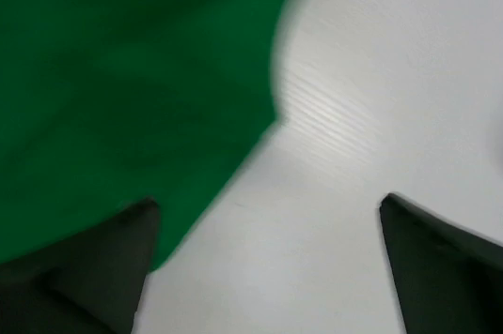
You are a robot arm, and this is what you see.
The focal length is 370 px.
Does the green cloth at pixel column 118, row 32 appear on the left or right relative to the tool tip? left
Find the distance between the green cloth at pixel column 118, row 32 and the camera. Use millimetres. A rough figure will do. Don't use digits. two hundred fifty-eight millimetres
